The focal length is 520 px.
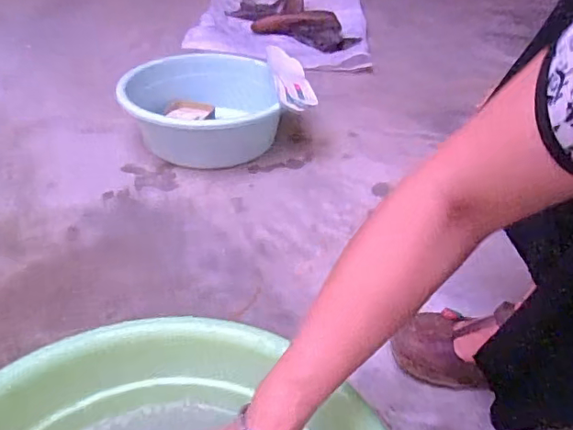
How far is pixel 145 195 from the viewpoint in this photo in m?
0.907

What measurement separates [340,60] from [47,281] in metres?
1.011

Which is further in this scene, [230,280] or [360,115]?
[360,115]

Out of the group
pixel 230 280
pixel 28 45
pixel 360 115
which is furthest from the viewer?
pixel 28 45

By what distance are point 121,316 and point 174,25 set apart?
62.26 inches

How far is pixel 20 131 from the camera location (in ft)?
3.427

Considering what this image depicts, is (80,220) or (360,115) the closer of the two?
(80,220)

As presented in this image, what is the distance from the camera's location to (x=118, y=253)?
2.544 ft

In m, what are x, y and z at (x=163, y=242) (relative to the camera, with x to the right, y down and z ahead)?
(-0.181, 0.040, 0.793)

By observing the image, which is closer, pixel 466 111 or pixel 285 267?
pixel 285 267

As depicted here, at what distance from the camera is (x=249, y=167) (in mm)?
988

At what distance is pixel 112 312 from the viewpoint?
2.204ft

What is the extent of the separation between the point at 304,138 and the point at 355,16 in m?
0.896

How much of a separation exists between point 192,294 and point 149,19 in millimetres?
1584

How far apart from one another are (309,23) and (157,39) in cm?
66.9

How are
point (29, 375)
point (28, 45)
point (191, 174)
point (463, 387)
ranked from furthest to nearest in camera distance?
1. point (28, 45)
2. point (191, 174)
3. point (463, 387)
4. point (29, 375)

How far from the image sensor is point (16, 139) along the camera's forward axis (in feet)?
3.337

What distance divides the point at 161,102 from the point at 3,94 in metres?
0.382

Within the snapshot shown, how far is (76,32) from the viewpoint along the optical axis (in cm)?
180.8

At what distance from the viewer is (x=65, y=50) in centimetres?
176.1

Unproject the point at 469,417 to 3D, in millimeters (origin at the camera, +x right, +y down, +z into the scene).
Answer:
(203, 225, 569)

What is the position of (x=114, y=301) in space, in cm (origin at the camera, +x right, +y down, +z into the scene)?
(-21.8, 11.0, 68.4)

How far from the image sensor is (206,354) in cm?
49.8
